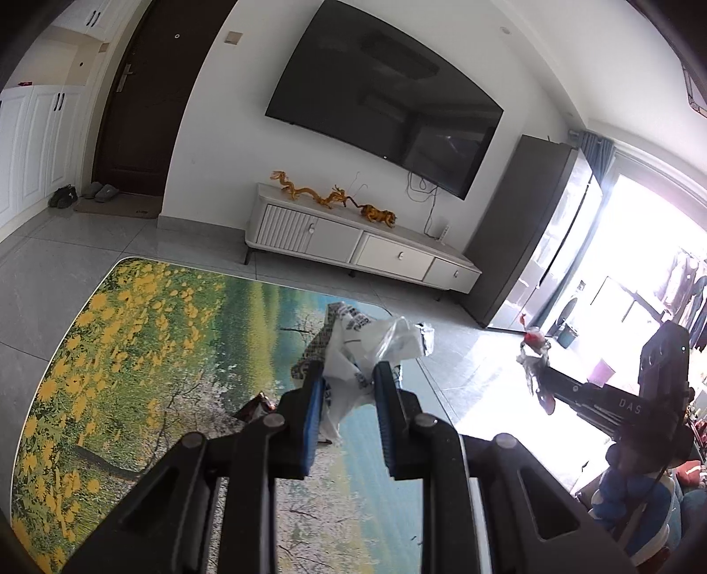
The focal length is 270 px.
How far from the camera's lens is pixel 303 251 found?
5.044 ft

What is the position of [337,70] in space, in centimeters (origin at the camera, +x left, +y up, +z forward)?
(6.8, 129.9, 114.8)

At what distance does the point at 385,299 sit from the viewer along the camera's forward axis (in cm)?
180.4

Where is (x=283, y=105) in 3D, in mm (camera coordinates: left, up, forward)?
(363, 1062, 1194)

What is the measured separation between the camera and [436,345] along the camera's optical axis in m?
1.558

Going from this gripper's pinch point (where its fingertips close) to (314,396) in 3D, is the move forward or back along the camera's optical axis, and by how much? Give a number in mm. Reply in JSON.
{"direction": "back", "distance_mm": 39}

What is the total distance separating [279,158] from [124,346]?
4.815 ft

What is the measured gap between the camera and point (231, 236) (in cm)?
159.2

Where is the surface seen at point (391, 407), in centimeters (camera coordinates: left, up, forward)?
(-1.4, -3.6, 8.4)

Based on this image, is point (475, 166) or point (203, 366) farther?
point (475, 166)

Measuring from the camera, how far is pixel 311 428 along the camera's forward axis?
0.079m

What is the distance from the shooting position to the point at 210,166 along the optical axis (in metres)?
1.317

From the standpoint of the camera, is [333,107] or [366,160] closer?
[333,107]

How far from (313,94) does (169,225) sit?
3.890 feet

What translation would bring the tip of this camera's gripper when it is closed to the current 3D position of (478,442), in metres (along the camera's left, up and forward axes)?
(-0.040, -0.010, -0.063)

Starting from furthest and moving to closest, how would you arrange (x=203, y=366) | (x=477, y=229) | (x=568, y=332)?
1. (x=568, y=332)
2. (x=477, y=229)
3. (x=203, y=366)

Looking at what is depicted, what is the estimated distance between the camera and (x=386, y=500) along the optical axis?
0.788 ft

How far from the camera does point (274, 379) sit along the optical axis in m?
0.337

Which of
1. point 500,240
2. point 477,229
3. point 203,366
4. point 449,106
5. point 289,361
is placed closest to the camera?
point 203,366

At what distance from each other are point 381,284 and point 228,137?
1440 mm

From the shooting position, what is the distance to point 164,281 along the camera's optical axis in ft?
1.287

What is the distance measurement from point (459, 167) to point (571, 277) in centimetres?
172.0

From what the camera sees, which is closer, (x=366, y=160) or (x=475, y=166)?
(x=366, y=160)

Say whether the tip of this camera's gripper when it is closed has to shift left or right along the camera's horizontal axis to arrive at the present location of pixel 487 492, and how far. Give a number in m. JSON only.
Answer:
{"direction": "right", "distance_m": 0.039}

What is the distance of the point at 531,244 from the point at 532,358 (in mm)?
2064

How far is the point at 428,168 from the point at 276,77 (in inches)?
46.81

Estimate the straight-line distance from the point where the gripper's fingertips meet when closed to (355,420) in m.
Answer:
0.236
